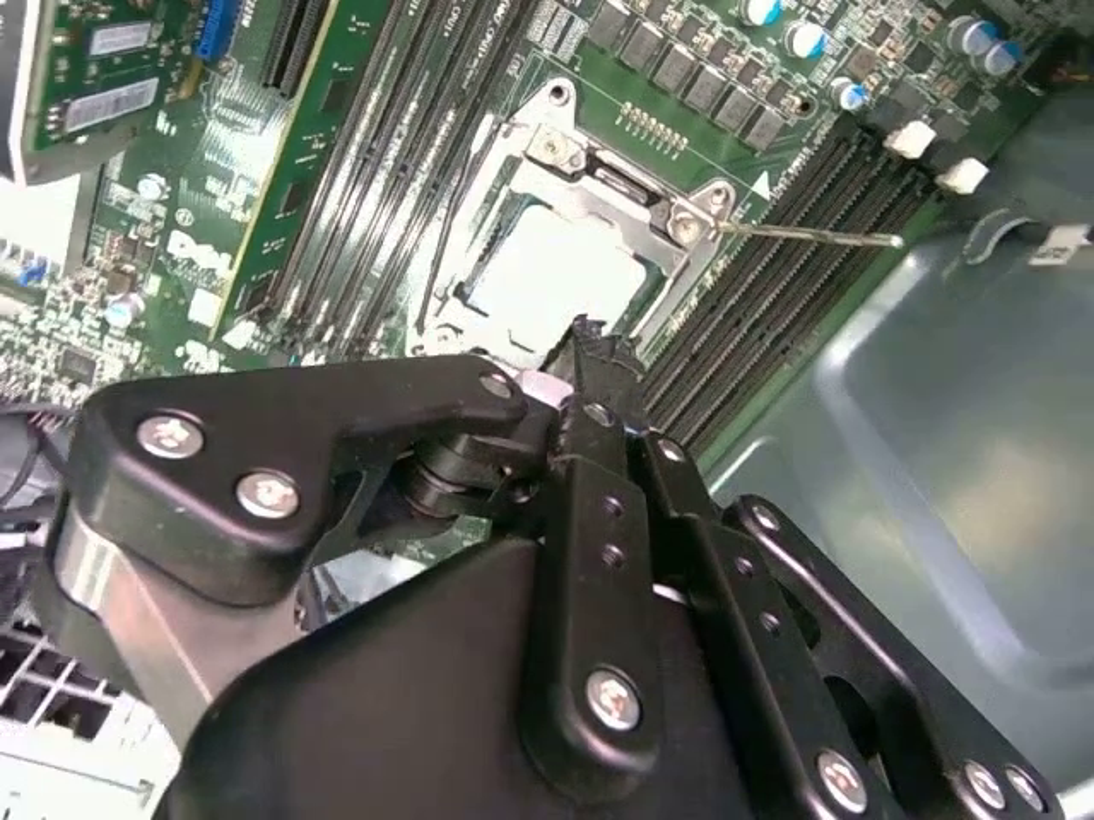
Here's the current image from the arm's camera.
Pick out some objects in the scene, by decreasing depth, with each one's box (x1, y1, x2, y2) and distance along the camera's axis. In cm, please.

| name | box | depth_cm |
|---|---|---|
| black memory slot | [673, 173, 921, 441] | 22.4 |
| black memory slot | [650, 164, 875, 429] | 22.4 |
| blue connector | [15, 258, 48, 287] | 21.6 |
| white connector | [935, 157, 988, 195] | 18.1 |
| black memory slot | [262, 0, 309, 87] | 17.7 |
| white connector | [884, 120, 937, 161] | 17.7 |
| green expansion card | [0, 0, 1070, 446] | 17.5 |
| black memory slot | [277, 0, 328, 99] | 17.3 |

